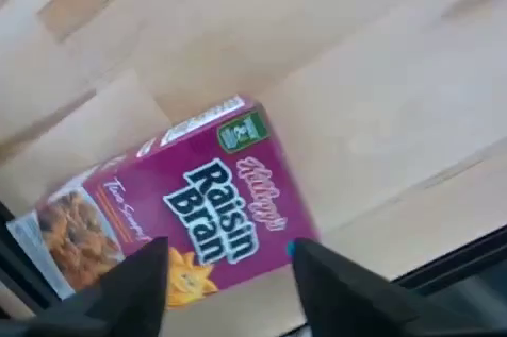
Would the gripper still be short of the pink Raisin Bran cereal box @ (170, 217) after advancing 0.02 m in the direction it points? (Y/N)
Y

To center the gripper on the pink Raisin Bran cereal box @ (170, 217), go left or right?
Left

